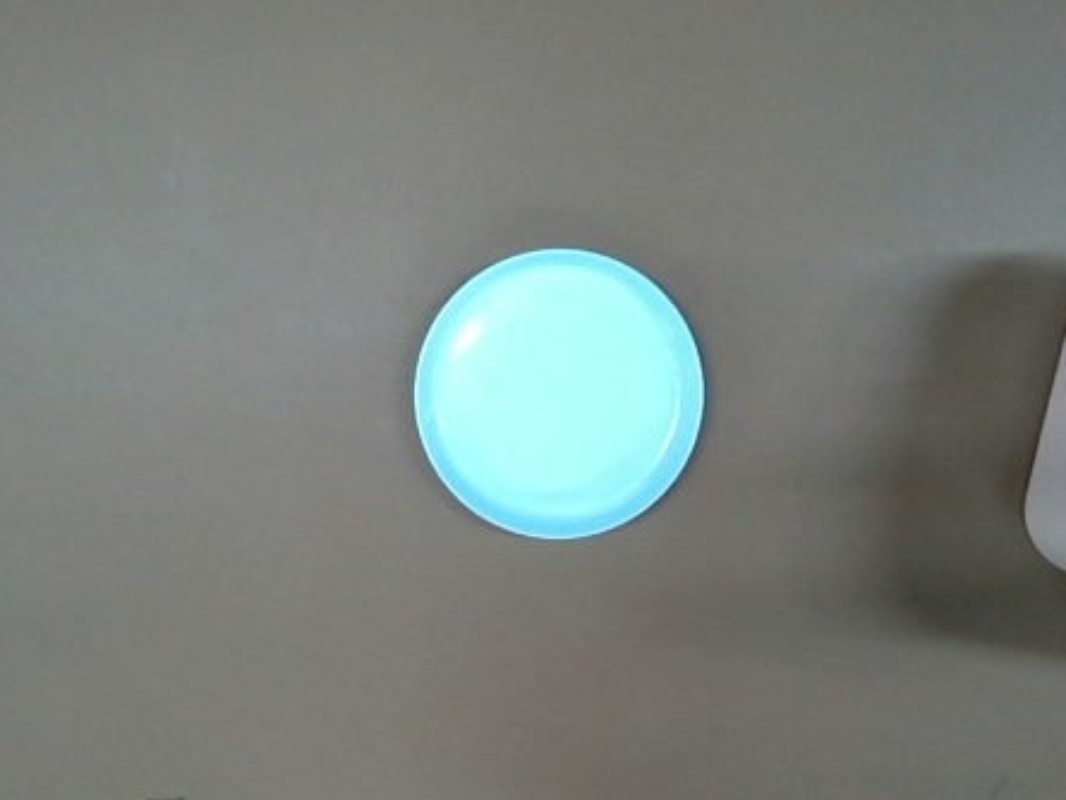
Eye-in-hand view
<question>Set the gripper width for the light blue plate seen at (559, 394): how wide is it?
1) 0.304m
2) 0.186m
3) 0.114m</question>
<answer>2</answer>
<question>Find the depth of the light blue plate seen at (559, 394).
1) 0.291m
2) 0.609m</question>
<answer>2</answer>
